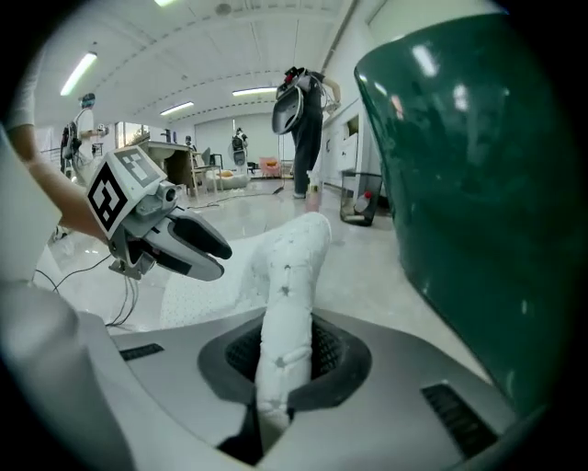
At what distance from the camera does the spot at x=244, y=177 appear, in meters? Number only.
2.57
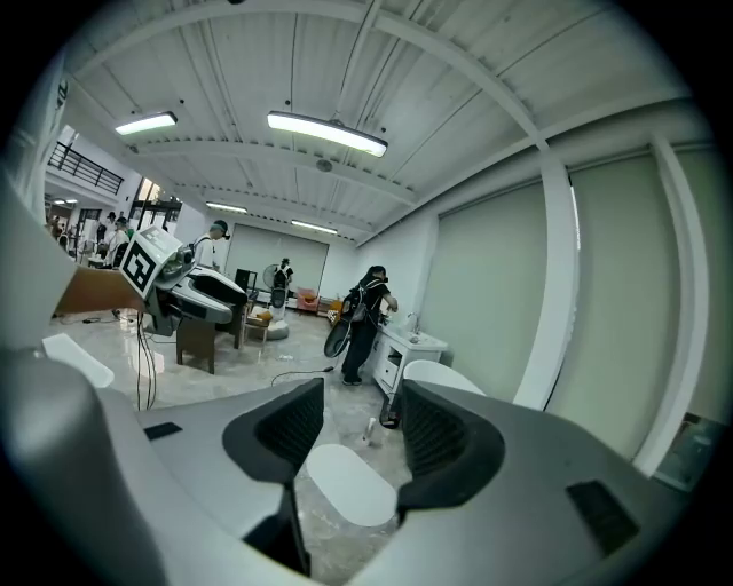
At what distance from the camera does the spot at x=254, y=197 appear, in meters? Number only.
3.56
